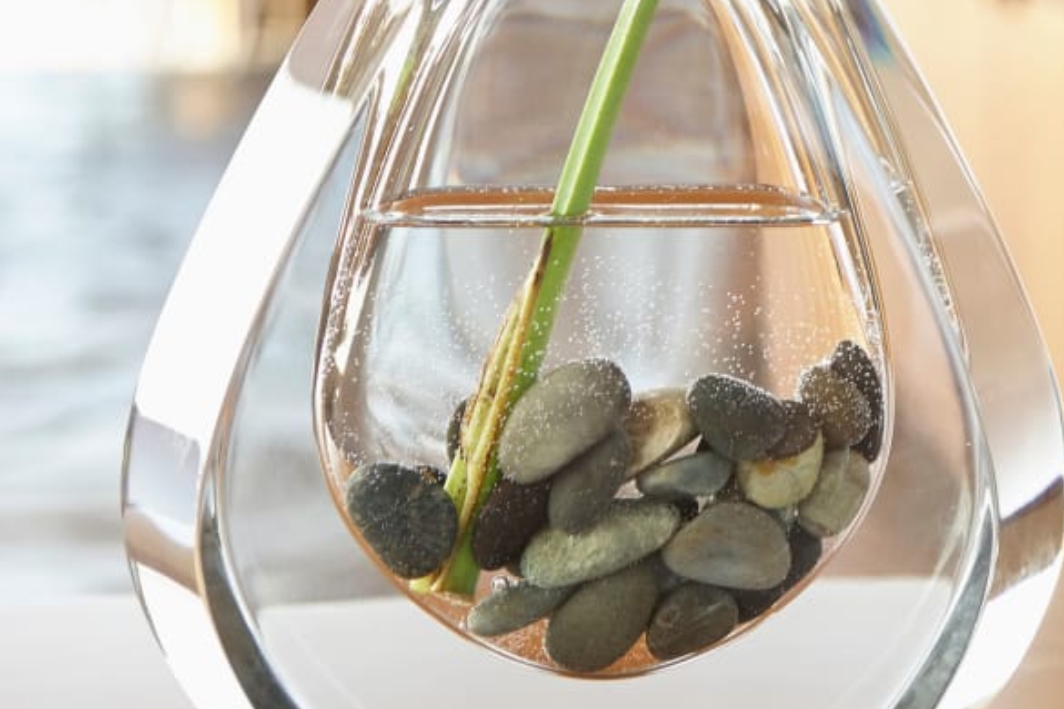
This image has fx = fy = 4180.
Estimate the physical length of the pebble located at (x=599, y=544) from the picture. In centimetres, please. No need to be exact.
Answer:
3 centimetres
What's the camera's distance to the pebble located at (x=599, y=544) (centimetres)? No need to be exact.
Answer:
80 centimetres
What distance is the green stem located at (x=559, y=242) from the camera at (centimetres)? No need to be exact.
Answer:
82 centimetres
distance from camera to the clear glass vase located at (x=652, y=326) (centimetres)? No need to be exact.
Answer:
81 centimetres
